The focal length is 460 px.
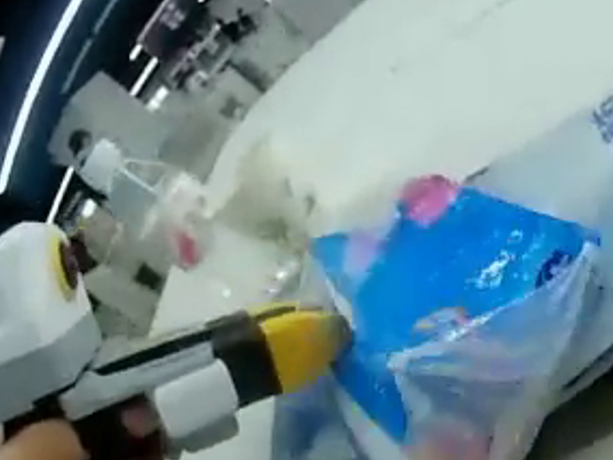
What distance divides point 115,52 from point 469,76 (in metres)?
5.18

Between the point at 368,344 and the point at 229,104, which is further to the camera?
the point at 229,104

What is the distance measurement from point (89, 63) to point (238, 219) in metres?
5.21

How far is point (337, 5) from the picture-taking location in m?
1.11

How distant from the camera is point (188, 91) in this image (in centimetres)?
380.4

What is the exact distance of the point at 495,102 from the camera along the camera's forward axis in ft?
0.85

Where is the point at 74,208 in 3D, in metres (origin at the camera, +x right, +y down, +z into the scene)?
(-2.595, -0.314, 4.581)

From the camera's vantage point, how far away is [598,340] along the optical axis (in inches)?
3.67

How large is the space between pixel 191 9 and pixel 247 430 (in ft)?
11.85

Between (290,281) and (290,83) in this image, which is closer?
(290,281)

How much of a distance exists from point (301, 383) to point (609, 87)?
205mm

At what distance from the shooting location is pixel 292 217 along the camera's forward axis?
29.3cm

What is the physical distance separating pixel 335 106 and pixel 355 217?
0.25m

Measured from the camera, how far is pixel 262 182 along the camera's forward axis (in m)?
0.28

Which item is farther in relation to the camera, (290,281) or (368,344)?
(290,281)

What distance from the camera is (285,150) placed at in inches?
22.88

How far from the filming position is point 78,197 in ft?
14.93

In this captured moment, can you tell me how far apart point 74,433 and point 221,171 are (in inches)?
30.40

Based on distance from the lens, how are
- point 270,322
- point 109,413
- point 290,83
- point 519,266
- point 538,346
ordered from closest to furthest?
1. point 538,346
2. point 519,266
3. point 109,413
4. point 270,322
5. point 290,83

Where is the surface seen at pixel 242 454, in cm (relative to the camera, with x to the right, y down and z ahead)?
(-4.8, 13.9, 26.8)

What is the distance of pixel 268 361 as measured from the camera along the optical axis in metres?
0.17

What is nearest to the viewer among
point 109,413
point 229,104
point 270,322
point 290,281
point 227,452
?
point 109,413

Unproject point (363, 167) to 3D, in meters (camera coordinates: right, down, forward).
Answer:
(0.043, -0.049, 0.352)
